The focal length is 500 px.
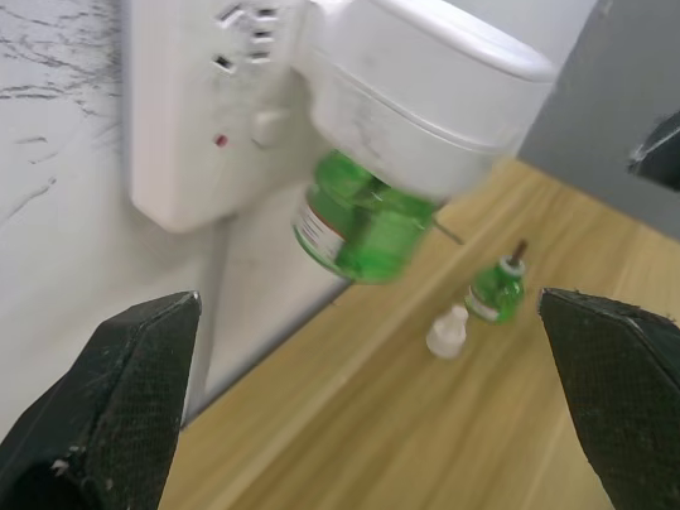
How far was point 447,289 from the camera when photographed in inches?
17.54

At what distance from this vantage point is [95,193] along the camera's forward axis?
0.518ft

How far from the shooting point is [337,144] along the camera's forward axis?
146 mm

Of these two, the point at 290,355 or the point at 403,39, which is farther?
the point at 290,355

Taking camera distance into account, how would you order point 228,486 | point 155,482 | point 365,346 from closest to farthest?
point 155,482
point 228,486
point 365,346

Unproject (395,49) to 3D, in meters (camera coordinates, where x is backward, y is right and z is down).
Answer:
(-0.125, 0.013, -0.050)

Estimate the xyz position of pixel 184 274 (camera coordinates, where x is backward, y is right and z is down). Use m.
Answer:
(-0.221, -0.069, 0.009)

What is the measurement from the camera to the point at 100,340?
7.3cm

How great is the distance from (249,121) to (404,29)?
0.059 m

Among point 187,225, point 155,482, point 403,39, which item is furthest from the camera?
point 187,225

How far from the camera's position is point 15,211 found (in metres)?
0.138

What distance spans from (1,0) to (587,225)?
59.7 cm

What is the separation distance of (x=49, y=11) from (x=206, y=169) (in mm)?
58

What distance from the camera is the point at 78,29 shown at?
12.4 centimetres

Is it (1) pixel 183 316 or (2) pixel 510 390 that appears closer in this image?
(1) pixel 183 316

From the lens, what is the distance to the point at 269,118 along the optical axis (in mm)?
164

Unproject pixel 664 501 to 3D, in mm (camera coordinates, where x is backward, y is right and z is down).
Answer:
(-66, 43, 33)

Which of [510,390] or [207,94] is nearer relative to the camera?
[207,94]

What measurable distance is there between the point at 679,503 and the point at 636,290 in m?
0.514

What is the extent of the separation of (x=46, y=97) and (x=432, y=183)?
103 millimetres

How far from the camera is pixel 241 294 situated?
28.3cm

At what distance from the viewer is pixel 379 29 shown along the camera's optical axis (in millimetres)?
125

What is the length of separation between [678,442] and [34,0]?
5.72 inches
